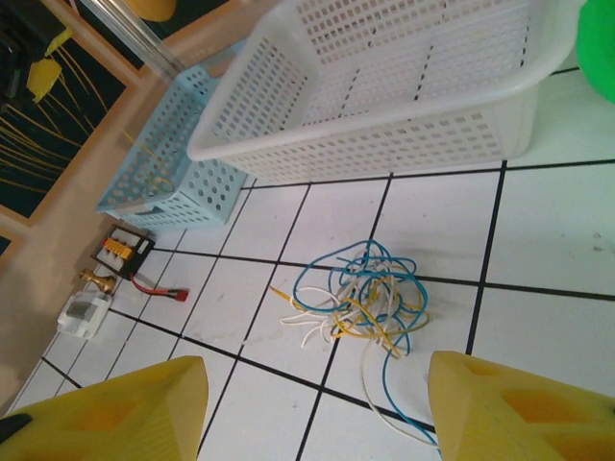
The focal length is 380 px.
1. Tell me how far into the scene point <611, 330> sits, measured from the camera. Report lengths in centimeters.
20.9 centimeters
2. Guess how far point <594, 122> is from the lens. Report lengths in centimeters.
27.6 centimeters
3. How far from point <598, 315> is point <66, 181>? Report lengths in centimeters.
76.0 centimeters
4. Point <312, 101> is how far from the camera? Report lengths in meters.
0.507 meters
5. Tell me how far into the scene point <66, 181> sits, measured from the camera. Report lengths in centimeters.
66.8 centimeters
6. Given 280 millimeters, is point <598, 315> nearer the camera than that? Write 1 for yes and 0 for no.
1
